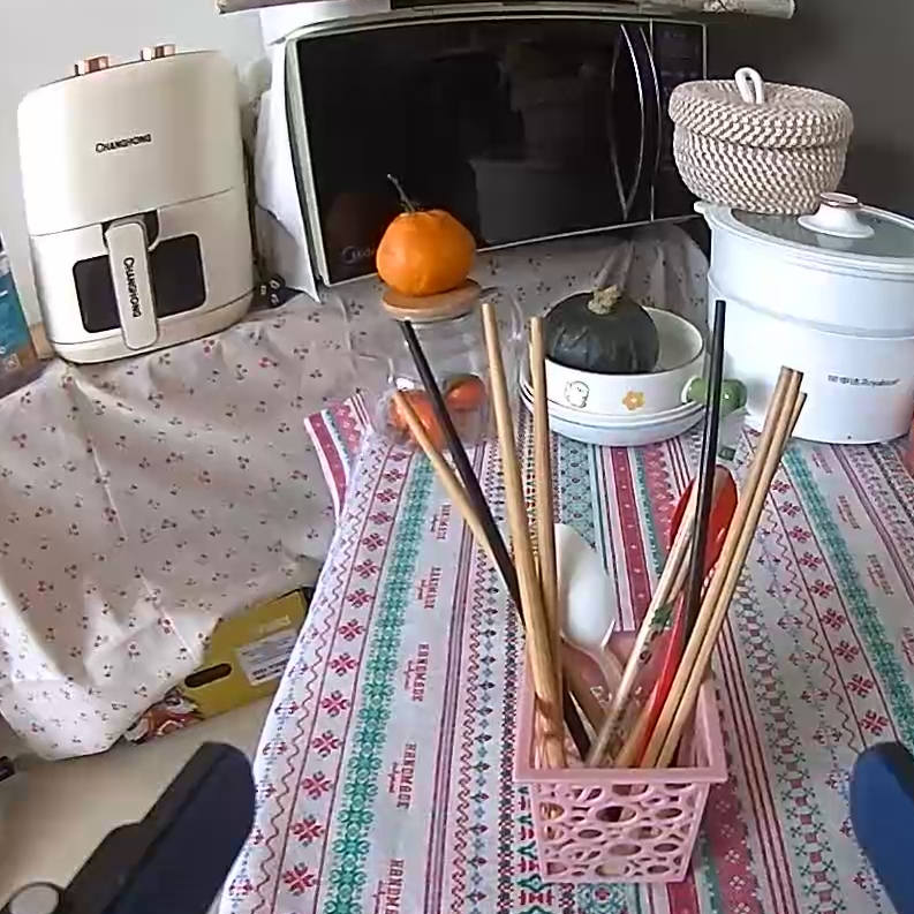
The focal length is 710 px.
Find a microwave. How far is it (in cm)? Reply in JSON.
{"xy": [490, 136], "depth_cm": 59.4}
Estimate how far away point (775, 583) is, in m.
0.459
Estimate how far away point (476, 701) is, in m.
0.394
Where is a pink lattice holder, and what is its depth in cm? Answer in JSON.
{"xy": [613, 818], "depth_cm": 26.8}
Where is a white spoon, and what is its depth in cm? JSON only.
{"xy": [584, 591], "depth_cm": 27.2}
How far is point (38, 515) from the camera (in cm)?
57.5
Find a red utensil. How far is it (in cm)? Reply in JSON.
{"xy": [724, 497], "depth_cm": 27.3}
